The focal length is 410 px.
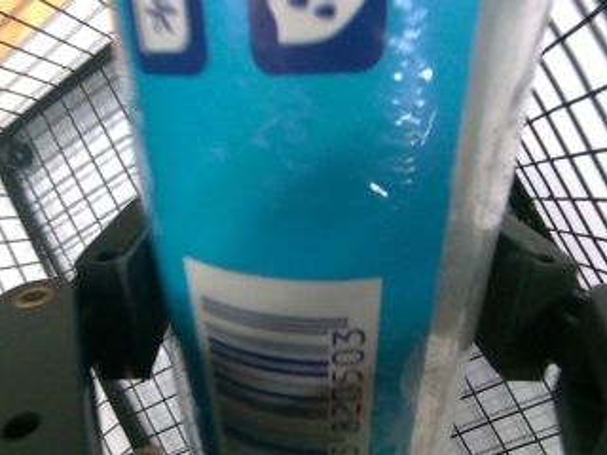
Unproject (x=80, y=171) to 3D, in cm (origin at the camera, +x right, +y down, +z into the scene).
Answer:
(-11.0, -2.8, 19.6)

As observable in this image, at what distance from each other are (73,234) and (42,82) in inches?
2.91

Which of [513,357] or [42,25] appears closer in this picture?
[513,357]

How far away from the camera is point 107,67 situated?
0.186 meters

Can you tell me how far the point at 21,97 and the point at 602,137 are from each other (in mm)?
248

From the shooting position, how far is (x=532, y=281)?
77 millimetres

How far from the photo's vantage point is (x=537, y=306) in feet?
0.260

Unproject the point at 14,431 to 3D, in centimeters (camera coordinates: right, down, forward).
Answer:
(-3.5, 2.5, 4.8)

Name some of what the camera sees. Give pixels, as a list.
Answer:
- can [296, 190]

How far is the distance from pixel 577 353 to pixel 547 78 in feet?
0.399

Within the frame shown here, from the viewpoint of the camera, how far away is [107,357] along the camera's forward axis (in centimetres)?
7.8

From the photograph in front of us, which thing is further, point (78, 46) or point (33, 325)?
point (78, 46)

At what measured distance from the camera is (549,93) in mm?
158

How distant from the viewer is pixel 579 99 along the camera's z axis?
15.2 centimetres

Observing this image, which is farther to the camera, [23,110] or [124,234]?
[23,110]

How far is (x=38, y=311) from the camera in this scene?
0.214ft

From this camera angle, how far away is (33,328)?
0.203ft

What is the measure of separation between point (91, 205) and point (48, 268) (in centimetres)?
4.2
